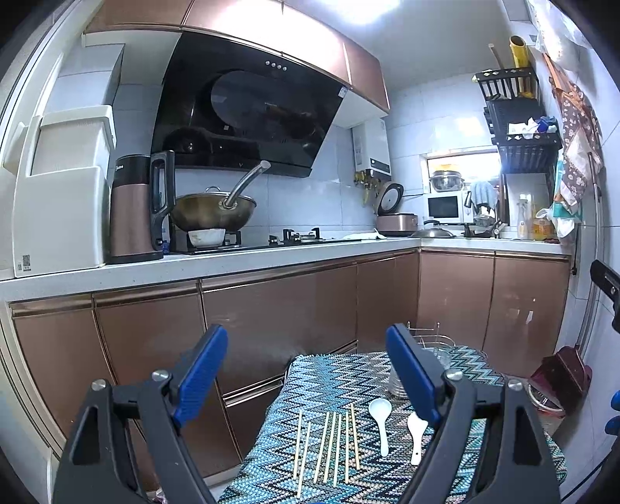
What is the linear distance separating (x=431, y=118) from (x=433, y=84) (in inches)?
13.93

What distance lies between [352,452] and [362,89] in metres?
1.58

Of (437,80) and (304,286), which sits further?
(437,80)

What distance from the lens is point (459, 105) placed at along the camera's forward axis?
1299 millimetres

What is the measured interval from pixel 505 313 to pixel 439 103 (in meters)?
1.67

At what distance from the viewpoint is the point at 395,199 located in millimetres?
1797

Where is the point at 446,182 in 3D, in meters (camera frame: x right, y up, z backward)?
(1.066, 0.599, -1.513)

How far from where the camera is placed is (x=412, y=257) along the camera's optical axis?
1.19 m

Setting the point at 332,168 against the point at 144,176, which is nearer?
the point at 144,176

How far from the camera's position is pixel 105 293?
0.35 m

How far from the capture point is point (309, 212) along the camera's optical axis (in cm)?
144.8

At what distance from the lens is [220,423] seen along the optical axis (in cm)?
53.6

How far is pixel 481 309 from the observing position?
981mm

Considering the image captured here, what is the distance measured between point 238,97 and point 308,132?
0.46 metres

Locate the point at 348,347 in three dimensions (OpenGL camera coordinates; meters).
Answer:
(0.163, -0.337, -0.877)

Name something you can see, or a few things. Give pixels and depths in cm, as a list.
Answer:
- white spoon (417, 434): 32.8 cm
- pale blue spoon (379, 421): 39.1 cm
- zigzag cloth (333, 372): 60.9 cm

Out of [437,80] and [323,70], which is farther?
[437,80]

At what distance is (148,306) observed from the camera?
423 millimetres
